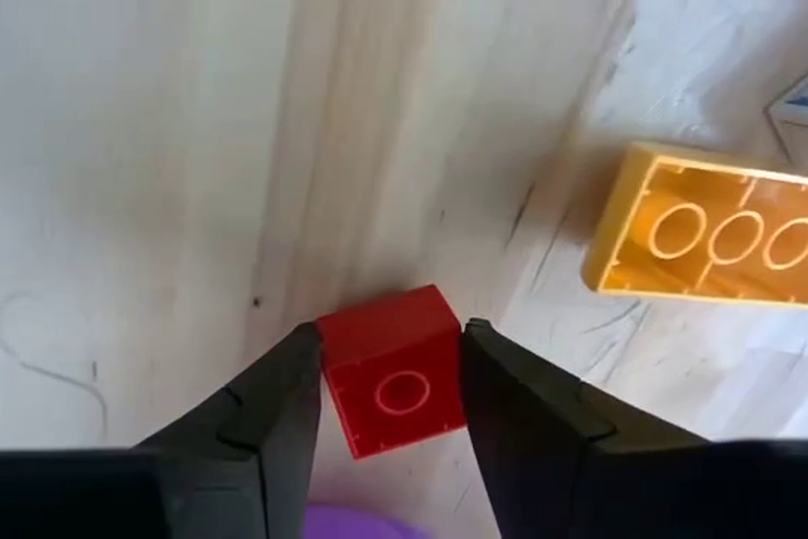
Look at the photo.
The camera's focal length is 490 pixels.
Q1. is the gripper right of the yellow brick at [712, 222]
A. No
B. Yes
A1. A. No

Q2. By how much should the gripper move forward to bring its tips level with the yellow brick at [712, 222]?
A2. 0.4 in

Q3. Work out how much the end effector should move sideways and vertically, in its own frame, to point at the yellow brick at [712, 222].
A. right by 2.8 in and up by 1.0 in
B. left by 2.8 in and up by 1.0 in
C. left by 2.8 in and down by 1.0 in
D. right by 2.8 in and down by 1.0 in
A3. A. right by 2.8 in and up by 1.0 in

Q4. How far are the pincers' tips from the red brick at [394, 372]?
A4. 0.3 in

